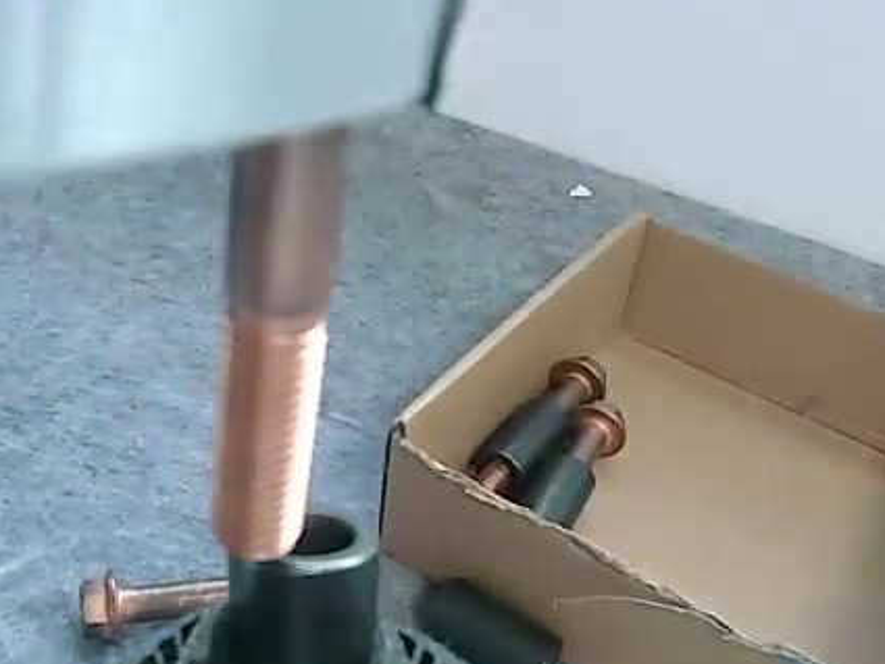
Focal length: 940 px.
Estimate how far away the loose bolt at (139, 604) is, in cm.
25.5
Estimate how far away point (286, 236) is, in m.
0.089
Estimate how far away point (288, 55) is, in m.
0.065
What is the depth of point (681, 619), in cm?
22.3
